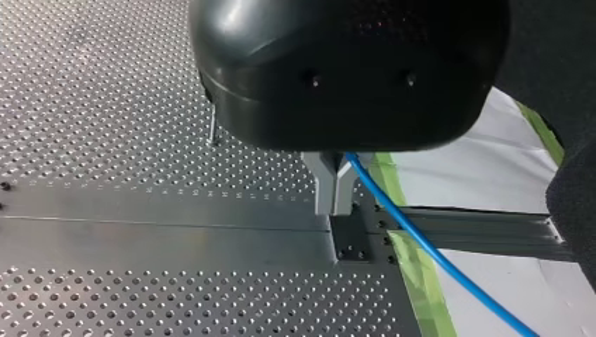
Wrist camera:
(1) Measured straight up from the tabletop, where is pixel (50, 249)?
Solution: Approximately 0.000 m
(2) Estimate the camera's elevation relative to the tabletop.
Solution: Approximately 0.480 m
